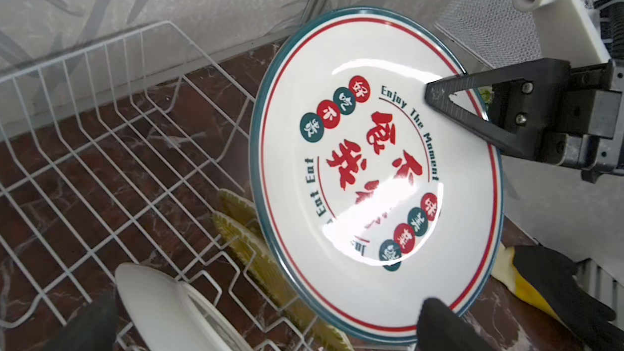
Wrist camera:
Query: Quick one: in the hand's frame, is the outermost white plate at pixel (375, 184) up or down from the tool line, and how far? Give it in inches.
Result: down: 1.8 in
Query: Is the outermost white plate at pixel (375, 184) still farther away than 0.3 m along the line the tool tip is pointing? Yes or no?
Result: no
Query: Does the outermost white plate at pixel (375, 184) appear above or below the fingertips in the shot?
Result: above
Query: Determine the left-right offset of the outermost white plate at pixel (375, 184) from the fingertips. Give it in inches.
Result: right: 2.9 in
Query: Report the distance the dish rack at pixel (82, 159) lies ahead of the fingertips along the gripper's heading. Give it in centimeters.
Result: 30.6 cm
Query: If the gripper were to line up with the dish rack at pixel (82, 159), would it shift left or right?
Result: left
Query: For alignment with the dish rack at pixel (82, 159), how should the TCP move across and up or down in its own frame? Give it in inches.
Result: left: 9.3 in and down: 5.6 in
